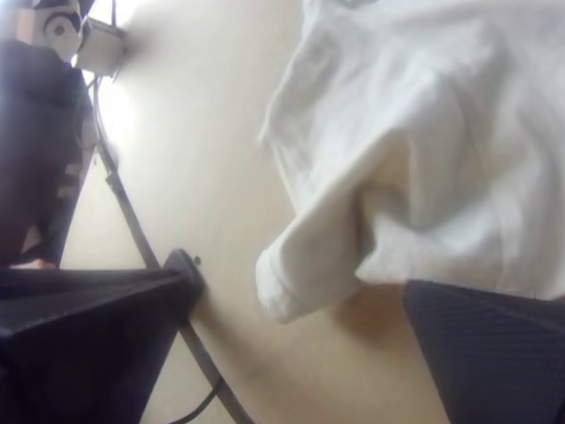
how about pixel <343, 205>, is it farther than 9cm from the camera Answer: yes
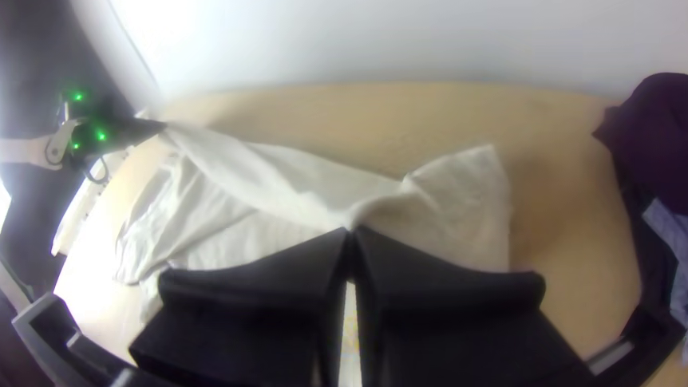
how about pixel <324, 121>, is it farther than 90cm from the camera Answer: no
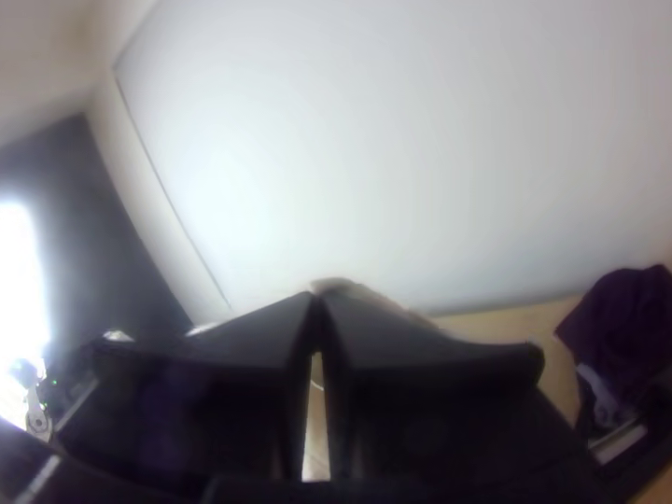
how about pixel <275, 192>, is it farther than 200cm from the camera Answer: no
